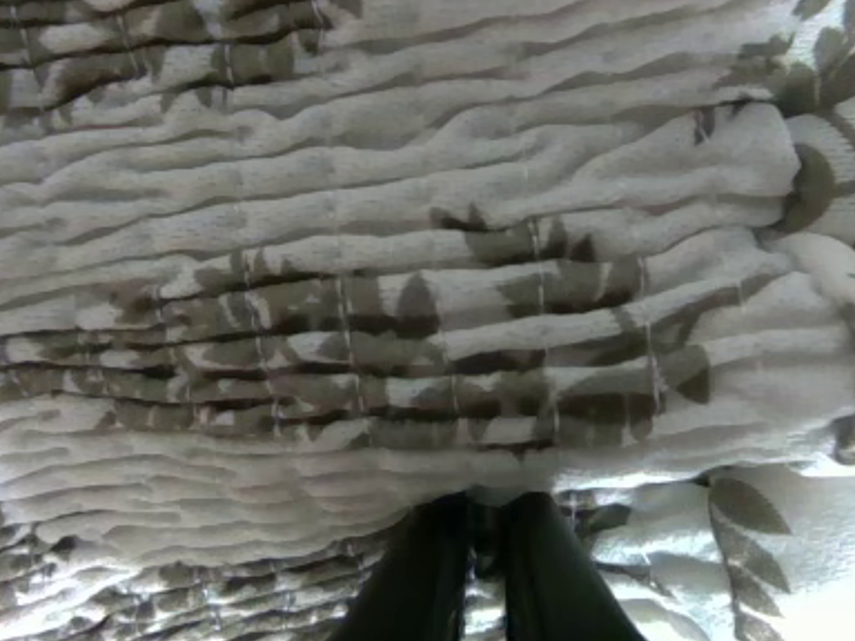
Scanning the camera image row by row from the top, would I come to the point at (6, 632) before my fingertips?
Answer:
No.
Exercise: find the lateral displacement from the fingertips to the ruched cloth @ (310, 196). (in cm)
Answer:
1.6 cm left.
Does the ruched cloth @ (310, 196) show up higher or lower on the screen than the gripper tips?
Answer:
Higher.
